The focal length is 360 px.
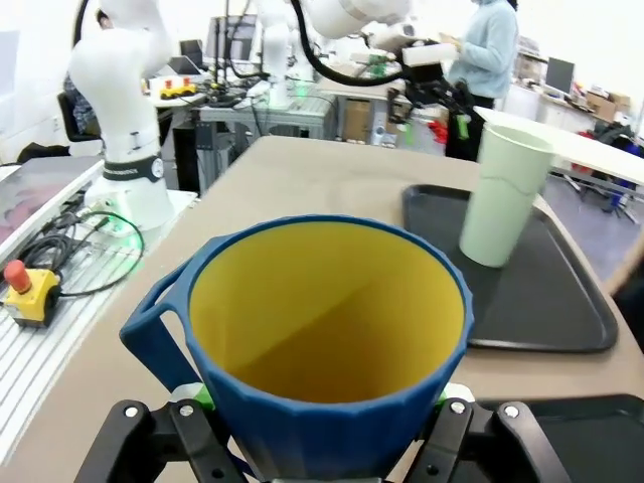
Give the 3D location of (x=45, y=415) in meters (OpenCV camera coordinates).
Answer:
(-0.224, 0.133, 0.209)

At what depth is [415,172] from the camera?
2.163 ft

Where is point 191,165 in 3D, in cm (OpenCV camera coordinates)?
(-84.9, -54.9, 220.5)

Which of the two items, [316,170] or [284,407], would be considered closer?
[284,407]

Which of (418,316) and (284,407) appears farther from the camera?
(418,316)

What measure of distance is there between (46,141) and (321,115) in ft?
8.079

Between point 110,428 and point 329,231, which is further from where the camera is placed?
point 329,231

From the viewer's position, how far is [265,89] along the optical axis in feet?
5.279

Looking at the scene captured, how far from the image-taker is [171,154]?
232.0 centimetres

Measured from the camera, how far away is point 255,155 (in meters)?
0.676

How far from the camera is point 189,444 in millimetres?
76

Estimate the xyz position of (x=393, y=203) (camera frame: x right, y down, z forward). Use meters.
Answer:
(0.108, -0.071, 0.541)

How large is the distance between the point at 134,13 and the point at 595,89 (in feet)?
15.396

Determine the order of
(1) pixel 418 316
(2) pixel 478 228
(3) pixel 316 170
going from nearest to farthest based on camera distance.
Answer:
(1) pixel 418 316
(2) pixel 478 228
(3) pixel 316 170

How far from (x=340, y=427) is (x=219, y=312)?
0.196 ft

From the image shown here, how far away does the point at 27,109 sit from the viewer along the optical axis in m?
2.020

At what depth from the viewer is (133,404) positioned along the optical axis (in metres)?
0.086

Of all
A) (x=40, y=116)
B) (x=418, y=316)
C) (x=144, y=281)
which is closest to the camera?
(x=418, y=316)

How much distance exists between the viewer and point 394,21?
524mm

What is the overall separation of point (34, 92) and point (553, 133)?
11.436 ft

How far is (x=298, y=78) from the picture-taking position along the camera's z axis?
225.1 cm

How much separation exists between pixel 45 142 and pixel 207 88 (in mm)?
1742

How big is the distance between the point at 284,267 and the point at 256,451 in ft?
0.208
